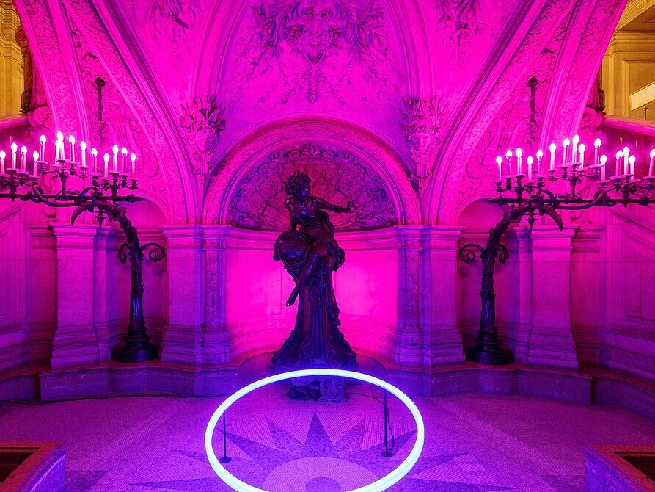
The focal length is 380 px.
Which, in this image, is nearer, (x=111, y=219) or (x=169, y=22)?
(x=169, y=22)

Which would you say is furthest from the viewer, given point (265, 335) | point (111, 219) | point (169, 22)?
point (265, 335)

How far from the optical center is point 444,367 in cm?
583

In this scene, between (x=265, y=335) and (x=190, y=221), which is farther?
(x=265, y=335)

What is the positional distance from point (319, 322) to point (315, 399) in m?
1.09

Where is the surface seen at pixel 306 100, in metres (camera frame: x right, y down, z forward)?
(-0.33, -2.31, 6.06)

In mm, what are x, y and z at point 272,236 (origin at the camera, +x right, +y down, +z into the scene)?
(-1065, -194, 7445)

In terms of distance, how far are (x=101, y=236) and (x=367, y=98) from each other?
15.8 ft

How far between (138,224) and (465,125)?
5755mm

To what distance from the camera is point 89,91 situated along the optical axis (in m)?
5.69

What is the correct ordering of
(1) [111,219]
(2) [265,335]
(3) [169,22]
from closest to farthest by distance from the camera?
(3) [169,22] → (1) [111,219] → (2) [265,335]

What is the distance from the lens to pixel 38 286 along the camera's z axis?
6012 mm

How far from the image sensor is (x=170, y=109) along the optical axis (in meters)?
5.80

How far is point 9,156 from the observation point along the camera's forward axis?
580 centimetres

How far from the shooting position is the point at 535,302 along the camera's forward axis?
5985mm

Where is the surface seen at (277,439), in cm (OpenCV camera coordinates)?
(-56, 218, 432)

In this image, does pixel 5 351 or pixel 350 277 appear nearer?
pixel 5 351

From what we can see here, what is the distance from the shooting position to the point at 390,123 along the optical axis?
6.13 meters

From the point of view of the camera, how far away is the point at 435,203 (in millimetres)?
6146

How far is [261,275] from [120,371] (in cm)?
275

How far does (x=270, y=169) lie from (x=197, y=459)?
14.8 feet

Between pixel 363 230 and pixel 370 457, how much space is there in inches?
162

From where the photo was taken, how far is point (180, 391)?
5.79 m
